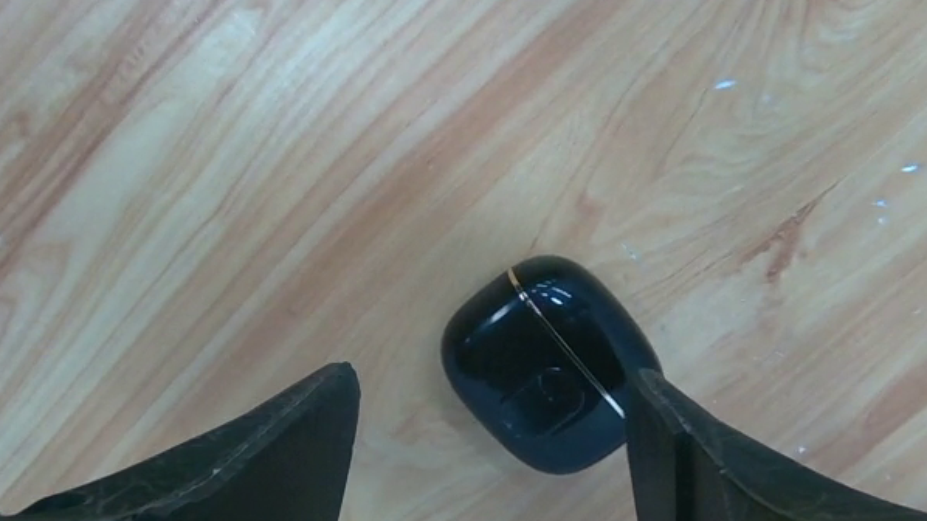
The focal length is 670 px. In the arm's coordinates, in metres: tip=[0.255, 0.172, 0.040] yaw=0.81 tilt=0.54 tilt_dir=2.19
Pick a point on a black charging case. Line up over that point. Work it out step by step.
Black charging case: pixel (543, 346)
Going straight down, the gripper lands at: (482, 372)
Error right in the picture: about 0.014 m
Error up in the picture: about 0.006 m
Picture right, in the arm's axes = (cos(yaw), sin(yaw)) = (cos(0.81), sin(0.81)) = (0.689, 0.724)
Picture up, in the arm's axes = (-sin(yaw), cos(yaw)) = (-0.724, 0.689)
Move = error right * picture right + error up * picture up = 0.014 * (0.689, 0.724) + 0.006 * (-0.724, 0.689) = (0.005, 0.014) m
New position = tip + move = (0.255, 0.172) + (0.005, 0.014) = (0.260, 0.186) m
Length of the move = sqrt(0.005^2 + 0.014^2) = 0.015 m
Lined up before moving (within 0.02 m)? 0.015 < 0.02, so yes
